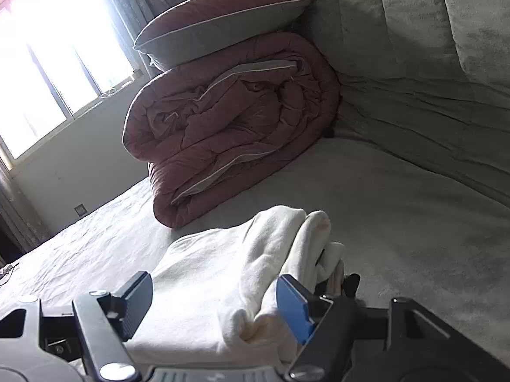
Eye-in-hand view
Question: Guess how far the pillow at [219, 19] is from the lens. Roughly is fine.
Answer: 59 centimetres.

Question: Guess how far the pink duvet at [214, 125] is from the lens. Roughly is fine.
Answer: 69 centimetres.

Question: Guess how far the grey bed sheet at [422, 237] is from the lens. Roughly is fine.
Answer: 30 centimetres.

